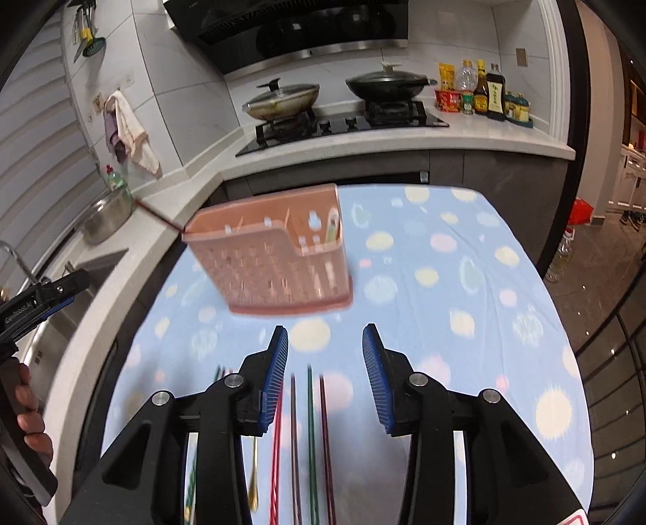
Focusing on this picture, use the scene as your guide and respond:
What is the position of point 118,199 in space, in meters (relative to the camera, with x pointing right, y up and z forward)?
(-0.703, 0.247, 0.613)

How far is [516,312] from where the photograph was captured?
25.9cm

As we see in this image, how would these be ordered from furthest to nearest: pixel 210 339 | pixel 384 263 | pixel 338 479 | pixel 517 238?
1. pixel 517 238
2. pixel 384 263
3. pixel 210 339
4. pixel 338 479

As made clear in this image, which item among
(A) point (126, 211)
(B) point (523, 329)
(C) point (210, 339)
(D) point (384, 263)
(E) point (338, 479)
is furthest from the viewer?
(A) point (126, 211)

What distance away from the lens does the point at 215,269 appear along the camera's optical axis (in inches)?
11.46

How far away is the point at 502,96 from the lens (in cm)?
63.9

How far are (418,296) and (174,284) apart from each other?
43.8cm

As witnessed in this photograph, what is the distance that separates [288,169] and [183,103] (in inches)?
21.08

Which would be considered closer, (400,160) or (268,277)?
(268,277)

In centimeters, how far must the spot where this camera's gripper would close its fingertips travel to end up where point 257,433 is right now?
7.0

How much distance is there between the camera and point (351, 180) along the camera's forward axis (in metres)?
0.75

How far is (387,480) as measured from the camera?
6.67 inches

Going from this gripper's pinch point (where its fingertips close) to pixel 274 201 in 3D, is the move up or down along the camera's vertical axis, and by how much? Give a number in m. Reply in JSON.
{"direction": "up", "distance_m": 0.119}

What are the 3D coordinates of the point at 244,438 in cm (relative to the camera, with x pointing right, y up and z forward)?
(-8.9, -18.5, 22.2)

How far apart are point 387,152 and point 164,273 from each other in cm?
68.9

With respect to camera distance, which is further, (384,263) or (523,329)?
(384,263)

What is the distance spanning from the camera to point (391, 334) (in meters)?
0.29

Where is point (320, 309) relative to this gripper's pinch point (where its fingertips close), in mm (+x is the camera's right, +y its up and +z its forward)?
(-6, -14, 200)

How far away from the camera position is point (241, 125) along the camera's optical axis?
113.8 cm

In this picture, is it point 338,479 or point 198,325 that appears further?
point 198,325

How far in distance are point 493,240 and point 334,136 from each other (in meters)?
0.58

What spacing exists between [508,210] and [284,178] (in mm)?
829

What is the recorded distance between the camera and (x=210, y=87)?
0.83 meters

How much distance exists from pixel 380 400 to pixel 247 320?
0.29 m

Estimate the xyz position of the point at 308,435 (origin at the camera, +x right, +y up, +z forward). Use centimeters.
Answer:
(-1.7, -16.9, 21.8)

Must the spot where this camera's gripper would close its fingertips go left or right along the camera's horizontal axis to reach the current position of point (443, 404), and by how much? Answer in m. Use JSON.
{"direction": "right", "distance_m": 0.035}

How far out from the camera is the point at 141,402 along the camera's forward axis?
0.849 ft
